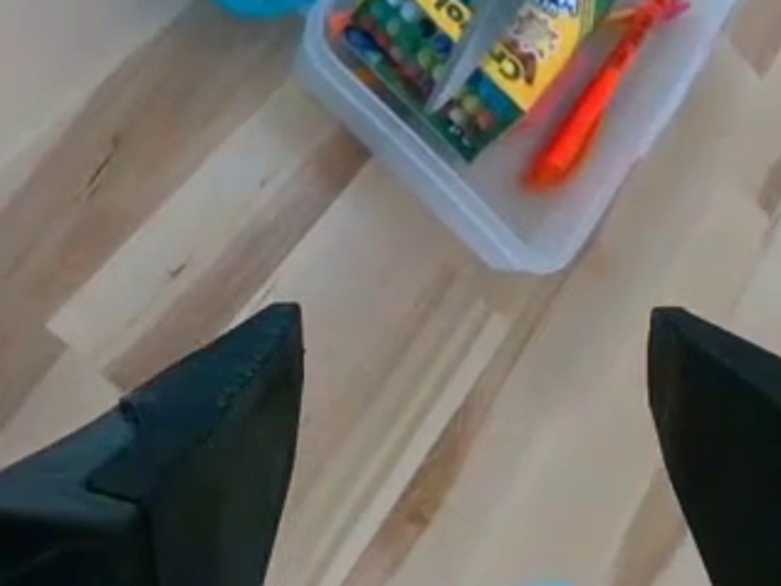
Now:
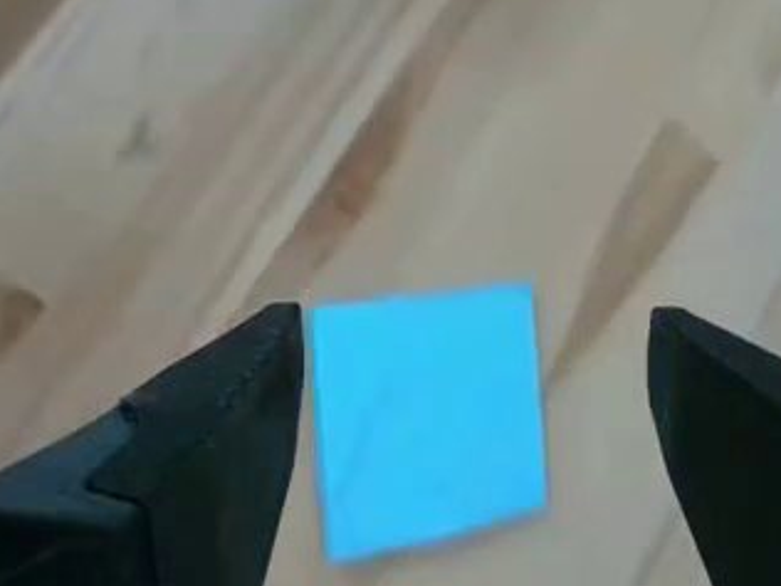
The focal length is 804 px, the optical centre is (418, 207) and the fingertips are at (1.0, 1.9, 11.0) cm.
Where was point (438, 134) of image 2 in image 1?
[494, 452]
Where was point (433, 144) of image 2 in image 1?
[489, 460]
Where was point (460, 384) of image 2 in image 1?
out of view
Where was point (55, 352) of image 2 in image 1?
out of view
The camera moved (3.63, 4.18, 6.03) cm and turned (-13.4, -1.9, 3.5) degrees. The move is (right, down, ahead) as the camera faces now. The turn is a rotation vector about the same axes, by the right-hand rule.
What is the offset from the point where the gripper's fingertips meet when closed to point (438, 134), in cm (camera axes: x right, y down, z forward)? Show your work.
In image 1: (494, 452)
Lens distortion: small
With the camera's turn undone = (494, 452) rotated by (13.4, 1.9, -3.5) degrees = (526, 252)
Parallax in y = 252 − 134 = 118 px
Pixels from centre = 252 − 207 = 45 px
Depth = (focal length × move down − pixels from centre × move ahead) ÷ parallax = (804 × 4.18 − 45 × 6.03) ÷ 118 = (3360.72 − 271.35) ÷ 118 = 3089.37 ÷ 118 = 26.2 cm
Right of the camera = (x − centre x) × depth ÷ focal length = (438 − 418) × 26.2 ÷ 804 = 0.7 cm
Down from the camera = (y − centre y) × depth ÷ focal length = (134 − 207) × 26.2 ÷ 804 = -2.4 cm
From the fingertips = (right, down, depth) − fingertips = (0.7, -2.4, 26.2) − (1.0, 1.9, 11.0) = (-0.3, -4.3, 15.2) cm
If I closed now, would that point be between the fingertips? no
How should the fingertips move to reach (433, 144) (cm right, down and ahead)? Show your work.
In image 1: (489, 460)
Lens distortion: small
With the camera's turn undone = (489, 460) rotated by (13.4, 1.9, -3.5) degrees = (522, 259)
Parallax in y = 259 − 144 = 115 px
Pixels from centre = 259 − 207 = 52 px
Depth = (focal length × move down − pixels from centre × move ahead) ÷ parallax = (804 × 4.18 − 52 × 6.03) ÷ 115 = (3360.72 − 313.56) ÷ 115 = 3047.16 ÷ 115 = 26.5 cm
Right of the camera = (x − centre x) × depth ÷ focal length = (433 − 418) × 26.5 ÷ 804 = 0.5 cm
Down from the camera = (y − centre y) × depth ÷ focal length = (144 − 207) × 26.5 ÷ 804 = -2.1 cm
From the fingertips = (right, down, depth) − fingertips = (0.5, -2.1, 26.5) − (1.0, 1.9, 11.0) = (-0.5, -4.0, 15.5) cm
If I closed now, would that point be between the fingertips? no
